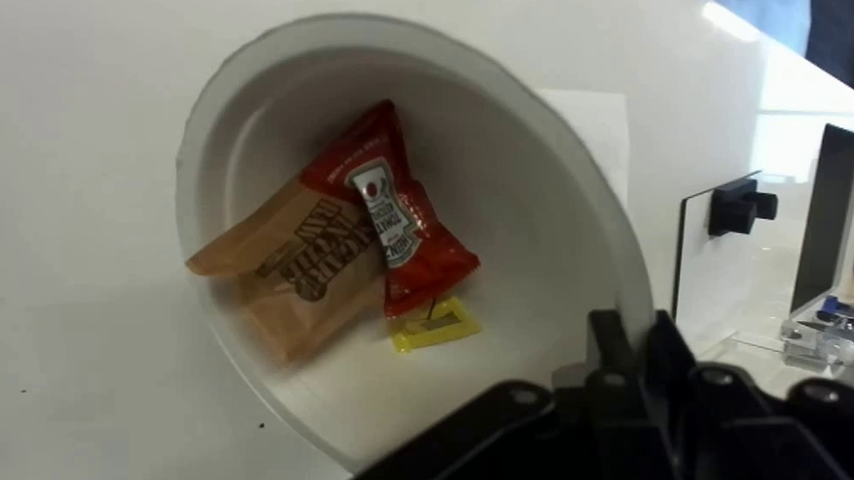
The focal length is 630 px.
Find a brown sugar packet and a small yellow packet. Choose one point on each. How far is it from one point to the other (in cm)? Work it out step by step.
Brown sugar packet: pixel (297, 254), depth: about 21.7 cm
Small yellow packet: pixel (435, 324), depth: about 23.0 cm
Difference across the image: about 5.2 cm
Depth difference = 23.0 - 21.7 = 1.3 cm
Total distance = sqrt(difference across the image^2 + depth difference^2) = sqrt(5.2^2 + 1.3^2) = 5.4 cm
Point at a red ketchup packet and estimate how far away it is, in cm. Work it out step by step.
Pixel: (359, 174)
Opposite edges: (341, 134), (442, 292)
Size in pixels = sqrt((442 - 341)^2 + (292 - 134)^2) = 188 px
True size: about 6.2 cm
Depth = focal length * true size / size in pixels = 630 * 6.2 / 188 = 20.8 cm
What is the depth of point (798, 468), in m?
0.092
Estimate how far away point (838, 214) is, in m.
1.337
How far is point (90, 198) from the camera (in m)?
0.256
